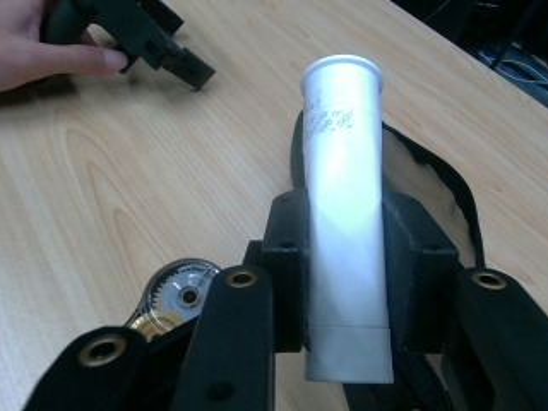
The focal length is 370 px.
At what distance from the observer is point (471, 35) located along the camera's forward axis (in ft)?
5.127

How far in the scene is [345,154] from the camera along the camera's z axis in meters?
0.104

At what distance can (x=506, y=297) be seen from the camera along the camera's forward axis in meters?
0.062

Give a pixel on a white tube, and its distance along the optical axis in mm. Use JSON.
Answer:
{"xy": [341, 197], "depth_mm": 98}

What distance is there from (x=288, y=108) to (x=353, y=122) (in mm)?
250

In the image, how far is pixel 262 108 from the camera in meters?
0.346

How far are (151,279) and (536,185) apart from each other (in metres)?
0.344

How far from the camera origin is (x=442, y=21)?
1439mm

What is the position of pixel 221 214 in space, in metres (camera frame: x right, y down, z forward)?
(-0.036, 0.007, 0.268)

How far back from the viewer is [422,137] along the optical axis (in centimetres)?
35.2

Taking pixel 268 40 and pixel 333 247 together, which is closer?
pixel 333 247

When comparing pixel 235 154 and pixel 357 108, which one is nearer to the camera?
pixel 357 108

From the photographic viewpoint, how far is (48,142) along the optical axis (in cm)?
28.8

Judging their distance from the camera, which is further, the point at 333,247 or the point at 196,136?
the point at 196,136

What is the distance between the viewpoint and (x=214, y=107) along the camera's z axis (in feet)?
1.113

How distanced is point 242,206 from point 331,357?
194 mm

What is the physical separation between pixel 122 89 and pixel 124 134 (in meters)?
0.057

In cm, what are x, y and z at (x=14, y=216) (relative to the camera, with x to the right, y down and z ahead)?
(-16.2, 0.7, 24.7)
